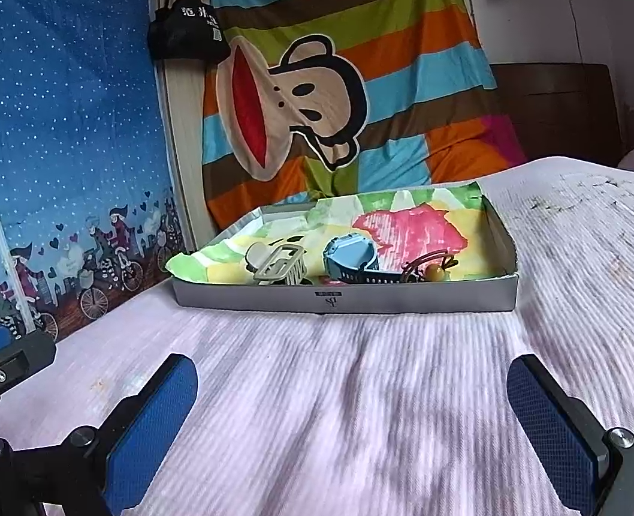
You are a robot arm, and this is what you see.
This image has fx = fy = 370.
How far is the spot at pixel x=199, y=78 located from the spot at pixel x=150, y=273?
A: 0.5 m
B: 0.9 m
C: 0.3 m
B
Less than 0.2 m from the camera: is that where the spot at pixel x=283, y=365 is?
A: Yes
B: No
B
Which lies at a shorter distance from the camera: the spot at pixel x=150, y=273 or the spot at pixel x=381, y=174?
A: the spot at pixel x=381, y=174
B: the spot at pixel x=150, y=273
B
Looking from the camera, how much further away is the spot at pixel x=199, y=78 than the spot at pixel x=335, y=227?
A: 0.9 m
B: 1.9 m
A
